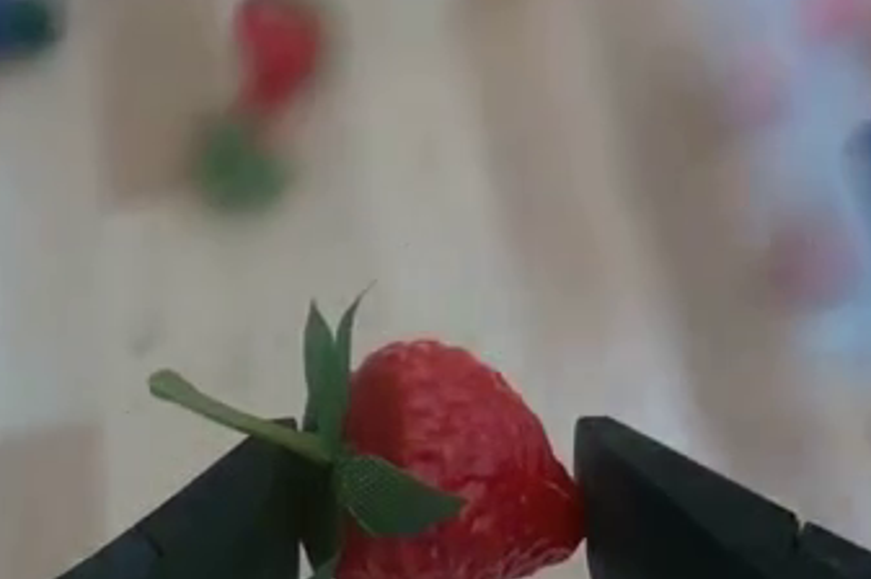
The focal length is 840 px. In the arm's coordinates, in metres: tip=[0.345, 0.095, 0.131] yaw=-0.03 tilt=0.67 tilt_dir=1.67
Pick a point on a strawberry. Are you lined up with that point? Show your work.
Strawberry: at (435, 476)
Going straight down, the gripper lands at: (443, 447)
Error right in the image ≈ -0.001 m
Error up in the image ≈ -0.005 m
Image right, in the arm's axes = (cos(yaw), sin(yaw)) = (cos(-0.03), sin(-0.03)) = (1.000, -0.030)
Image up, in the arm's axes = (-sin(yaw), cos(yaw)) = (0.030, 1.000)
Move = error right * image right + error up * image up = -0.001 * (1.000, -0.030) + (-0.005) * (0.030, 1.000) = (-0.001, -0.005) m
Target = tip + move = (0.345, 0.095) + (-0.001, -0.005) = (0.344, 0.090) m
Length of the move = sqrt((-0.001)^2 + (-0.005)^2) = 0.005 m
Lined up (within 0.02 m)? 0.005 < 0.02, so yes
